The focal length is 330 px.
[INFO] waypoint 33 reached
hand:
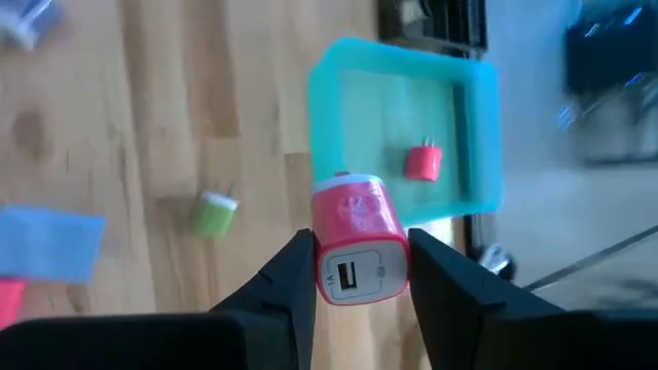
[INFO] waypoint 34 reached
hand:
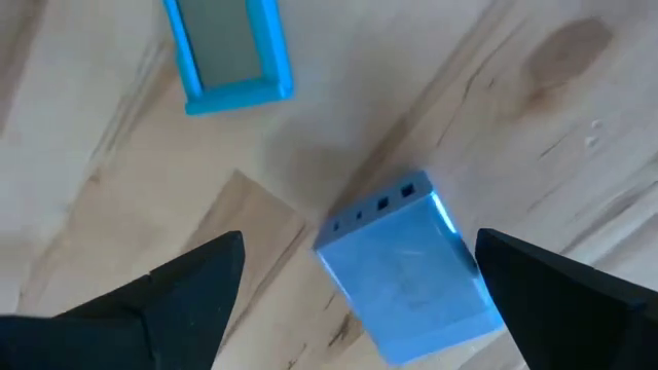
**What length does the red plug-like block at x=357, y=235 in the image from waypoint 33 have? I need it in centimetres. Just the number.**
4.2

